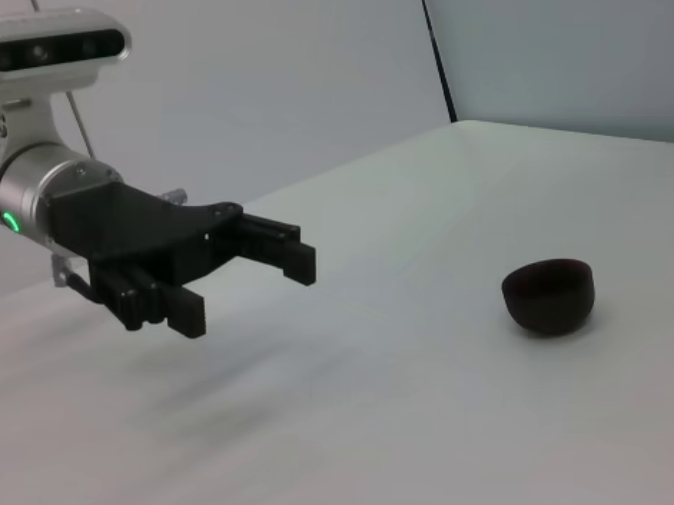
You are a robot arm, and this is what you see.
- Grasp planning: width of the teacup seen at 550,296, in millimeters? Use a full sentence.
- A grasp on the teacup seen at 550,296 requires a jaw opening of about 48mm.
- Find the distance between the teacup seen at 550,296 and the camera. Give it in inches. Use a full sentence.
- The teacup seen at 550,296 sits 19in from the camera.
